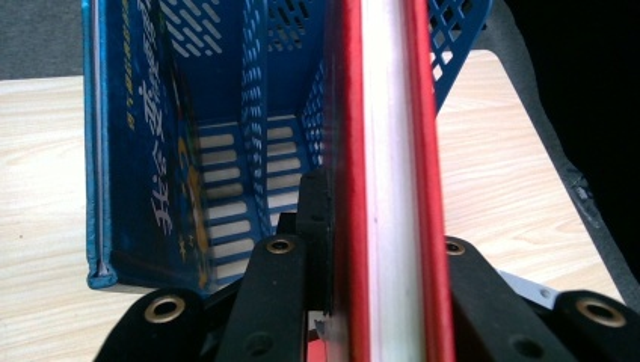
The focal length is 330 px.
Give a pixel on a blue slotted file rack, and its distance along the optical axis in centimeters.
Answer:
(227, 151), 42.9 centimeters

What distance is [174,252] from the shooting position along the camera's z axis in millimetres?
173

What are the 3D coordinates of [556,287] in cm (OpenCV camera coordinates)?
(34.1, 15.4, 46.5)

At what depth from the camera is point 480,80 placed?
0.579 metres

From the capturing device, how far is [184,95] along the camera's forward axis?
324 millimetres

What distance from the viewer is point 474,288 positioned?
6.2 centimetres

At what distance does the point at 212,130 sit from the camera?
1.424 feet

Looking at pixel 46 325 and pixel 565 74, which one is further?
pixel 565 74

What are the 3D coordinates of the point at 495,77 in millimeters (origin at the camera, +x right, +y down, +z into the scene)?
(322, -186, 590)

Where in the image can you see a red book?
(388, 151)

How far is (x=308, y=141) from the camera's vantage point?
43.7cm

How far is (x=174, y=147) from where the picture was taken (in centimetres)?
22.5

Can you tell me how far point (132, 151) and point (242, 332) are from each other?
106mm

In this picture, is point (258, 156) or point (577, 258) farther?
point (577, 258)

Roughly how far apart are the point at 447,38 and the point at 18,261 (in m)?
0.473

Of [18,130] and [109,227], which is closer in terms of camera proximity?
[109,227]

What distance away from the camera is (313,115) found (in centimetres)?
40.0

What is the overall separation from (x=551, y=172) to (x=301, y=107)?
1.413 ft

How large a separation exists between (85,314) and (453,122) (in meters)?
0.552

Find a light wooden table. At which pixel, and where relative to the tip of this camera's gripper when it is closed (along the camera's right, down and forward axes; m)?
[46, 187], offset (-0.320, 0.002, 0.256)
